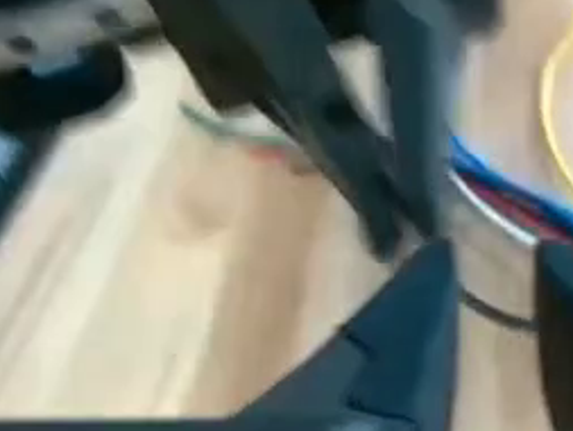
What distance separates the surface at [82, 341] from the camera? No need to be exact. Answer in a sentence.
Seen from the camera, the surface at [82, 341] lies at a depth of 25 cm.
What distance separates the surface at [368, 273] from the camera? No need to be exact. Answer in a sentence.
Seen from the camera, the surface at [368, 273] lies at a depth of 24 cm.
What distance separates the surface at [402, 5] from the camera? No need to be exact. Answer in a sentence.
Seen from the camera, the surface at [402, 5] lies at a depth of 13 cm.
What distance separates the surface at [30, 175] from the camera? No need to be exact. Answer in a sentence.
Seen from the camera, the surface at [30, 175] lies at a depth of 33 cm.
